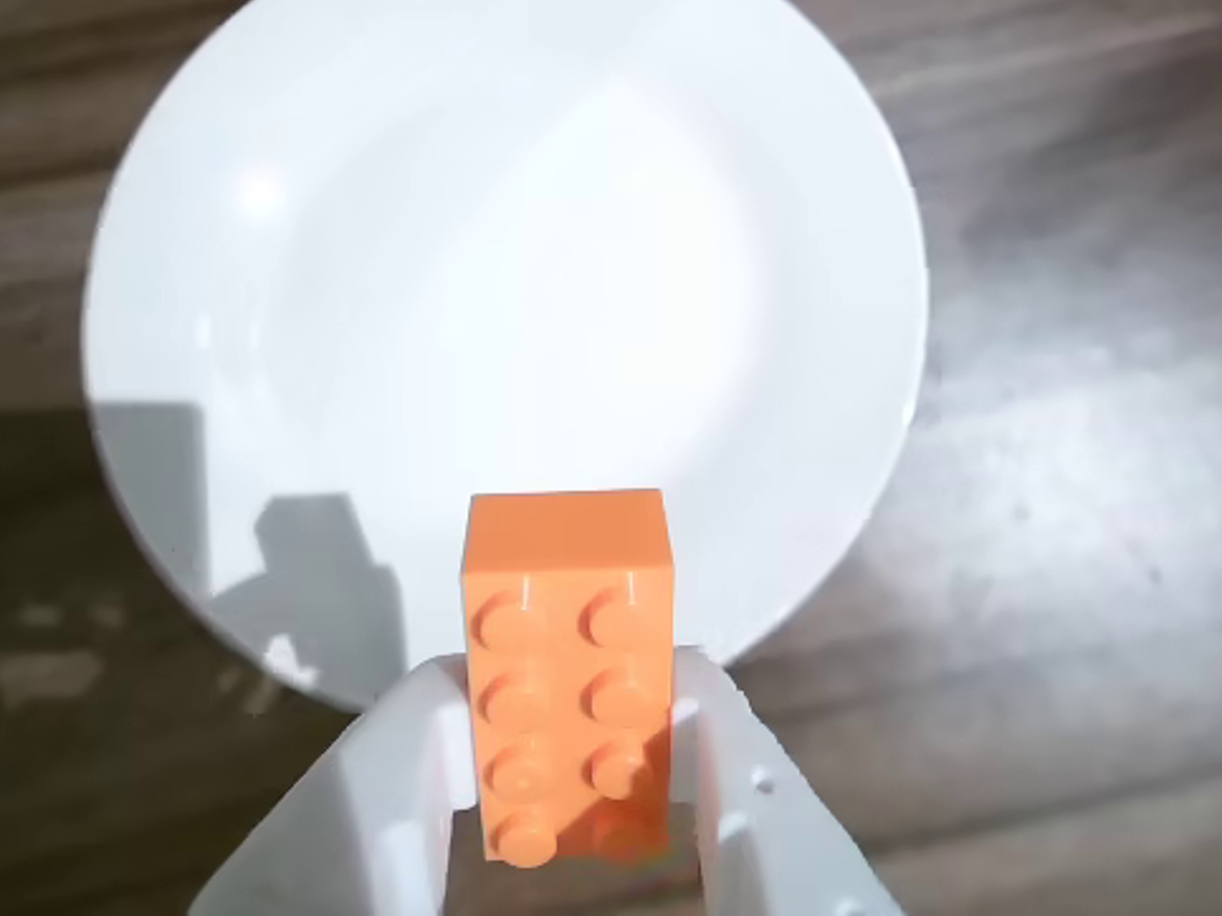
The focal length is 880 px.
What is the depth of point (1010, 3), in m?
0.208
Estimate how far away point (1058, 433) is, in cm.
18.6
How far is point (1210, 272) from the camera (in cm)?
19.1
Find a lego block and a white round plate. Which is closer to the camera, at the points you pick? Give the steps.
Lego block: pixel (565, 666), depth ≈ 8.5 cm
White round plate: pixel (507, 272), depth ≈ 19.8 cm
Compare the depths: 8.5 < 19.8
Answer: lego block
